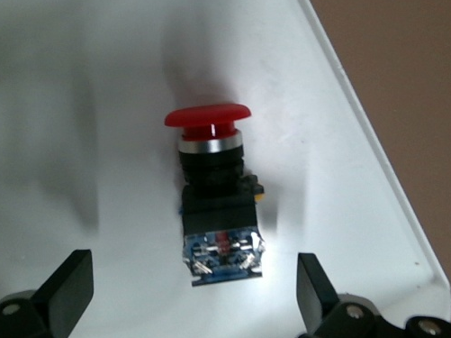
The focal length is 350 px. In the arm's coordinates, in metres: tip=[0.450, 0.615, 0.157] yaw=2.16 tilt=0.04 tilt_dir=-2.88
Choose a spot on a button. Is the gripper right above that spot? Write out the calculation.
Button: at (214, 187)
Spot straight below the gripper: (198, 260)
Offset right in the picture ≈ 0.009 m
Offset up in the picture ≈ 0.036 m
Picture right, in the arm's axes = (cos(yaw), sin(yaw)) = (cos(2.16), sin(2.16)) = (-0.556, 0.831)
Picture up, in the arm's axes = (-sin(yaw), cos(yaw)) = (-0.831, -0.556)
Move = offset right * picture right + offset up * picture up = 0.009 * (-0.556, 0.831) + 0.036 * (-0.831, -0.556) = (-0.035, -0.013) m
Goal = tip + move = (0.450, 0.615) + (-0.035, -0.013) = (0.415, 0.602) m
Length of the move = sqrt((-0.035)^2 + (-0.013)^2) = 0.037 m
Lined up (within 0.02 m)? 0.037 >= 0.02, so no
